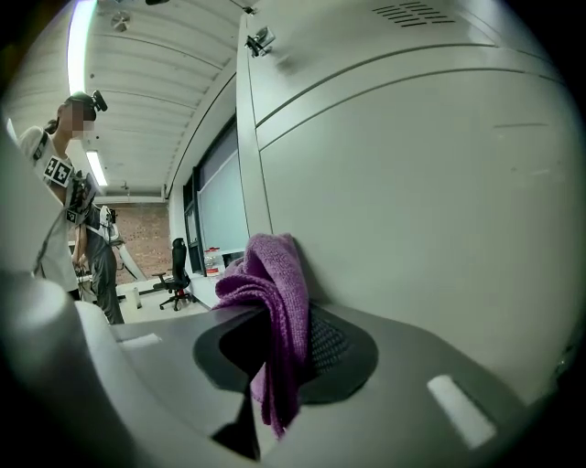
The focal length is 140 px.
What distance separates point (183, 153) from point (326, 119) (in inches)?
122.61

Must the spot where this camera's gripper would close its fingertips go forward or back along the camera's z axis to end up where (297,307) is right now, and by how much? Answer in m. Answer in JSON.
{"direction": "back", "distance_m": 0.020}

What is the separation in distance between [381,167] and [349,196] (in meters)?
0.03

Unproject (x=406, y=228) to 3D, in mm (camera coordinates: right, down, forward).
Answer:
(65, -2, 66)

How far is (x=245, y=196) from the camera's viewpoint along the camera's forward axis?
0.14 meters

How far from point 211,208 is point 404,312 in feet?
8.30

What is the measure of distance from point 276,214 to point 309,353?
0.371ft

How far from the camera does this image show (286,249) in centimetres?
10.6

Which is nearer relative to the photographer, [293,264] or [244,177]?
[293,264]

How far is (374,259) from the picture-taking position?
3.07 inches

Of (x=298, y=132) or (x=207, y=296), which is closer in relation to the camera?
(x=298, y=132)

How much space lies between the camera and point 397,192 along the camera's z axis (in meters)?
0.07

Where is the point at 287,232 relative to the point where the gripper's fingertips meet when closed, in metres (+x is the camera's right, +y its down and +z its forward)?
(0.003, -0.053, 0.007)

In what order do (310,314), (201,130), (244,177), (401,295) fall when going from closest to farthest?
1. (401,295)
2. (310,314)
3. (244,177)
4. (201,130)

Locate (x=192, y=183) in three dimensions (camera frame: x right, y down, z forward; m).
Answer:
(-2.065, -1.023, 2.427)

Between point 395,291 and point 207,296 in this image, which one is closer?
point 395,291

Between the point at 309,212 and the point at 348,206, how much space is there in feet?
0.10

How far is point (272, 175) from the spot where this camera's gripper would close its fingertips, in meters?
0.10

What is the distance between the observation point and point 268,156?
11.8 cm

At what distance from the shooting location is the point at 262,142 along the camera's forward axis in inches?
4.77

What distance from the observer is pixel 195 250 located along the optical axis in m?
2.80

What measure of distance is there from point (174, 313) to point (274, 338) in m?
2.77

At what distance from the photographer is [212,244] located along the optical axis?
2.20 meters

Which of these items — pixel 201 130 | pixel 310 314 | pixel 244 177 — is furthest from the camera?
pixel 201 130

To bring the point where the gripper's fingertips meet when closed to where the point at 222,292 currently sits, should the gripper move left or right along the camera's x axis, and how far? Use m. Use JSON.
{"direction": "left", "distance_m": 0.050}

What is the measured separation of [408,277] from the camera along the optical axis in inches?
2.62

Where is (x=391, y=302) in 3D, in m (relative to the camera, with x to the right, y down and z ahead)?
(0.064, 0.045, 0.073)
